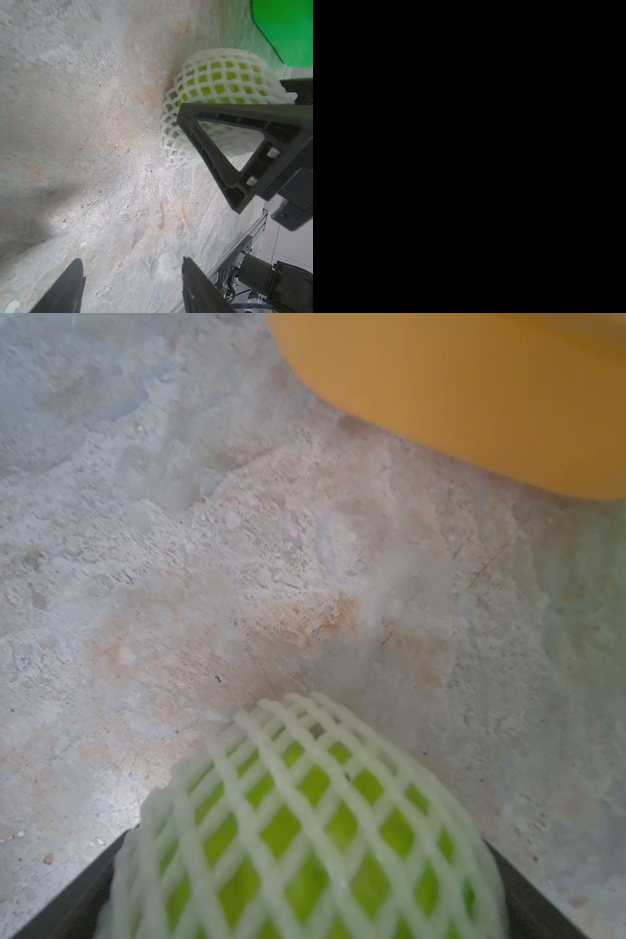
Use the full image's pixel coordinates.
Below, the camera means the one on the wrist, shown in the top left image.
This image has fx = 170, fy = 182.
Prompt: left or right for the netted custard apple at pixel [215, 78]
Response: Right.

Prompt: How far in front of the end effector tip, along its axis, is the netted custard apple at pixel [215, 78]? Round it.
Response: 9 centimeters.

